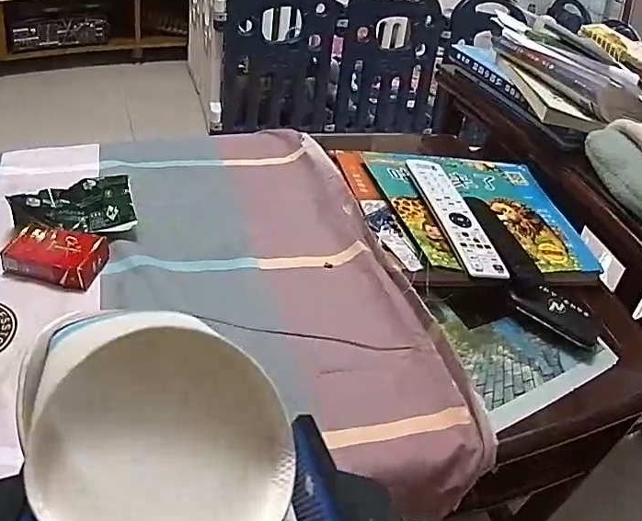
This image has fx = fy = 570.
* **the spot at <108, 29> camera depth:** 221 centimeters
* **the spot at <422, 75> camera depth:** 187 centimeters
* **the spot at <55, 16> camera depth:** 207 centimeters
